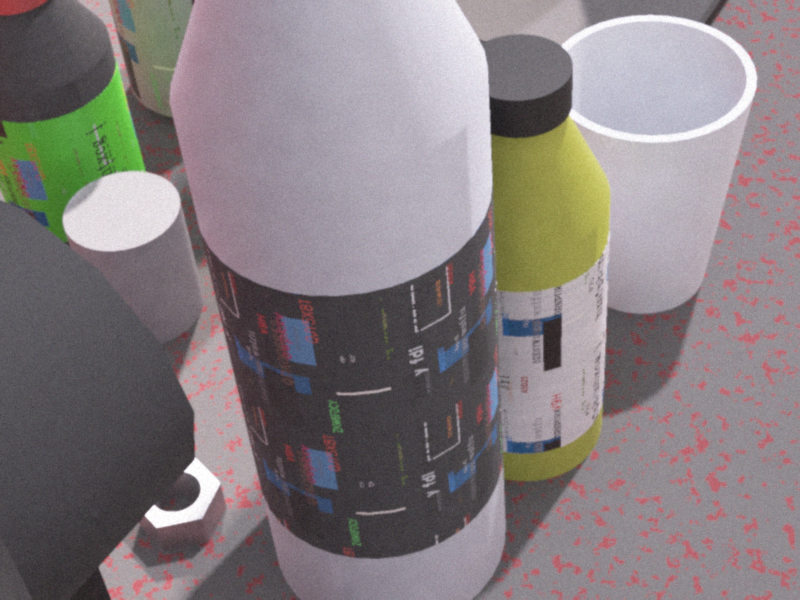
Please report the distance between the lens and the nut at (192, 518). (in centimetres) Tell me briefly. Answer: Close to 47.2 cm.
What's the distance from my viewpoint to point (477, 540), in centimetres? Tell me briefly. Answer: Looks like 44.0 cm.
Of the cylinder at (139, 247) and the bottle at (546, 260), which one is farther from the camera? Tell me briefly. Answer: Looks like the cylinder.
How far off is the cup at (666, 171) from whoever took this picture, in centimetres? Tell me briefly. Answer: The depth is 47.7 cm.
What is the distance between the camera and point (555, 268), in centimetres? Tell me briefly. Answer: I'd say 41.9 cm.
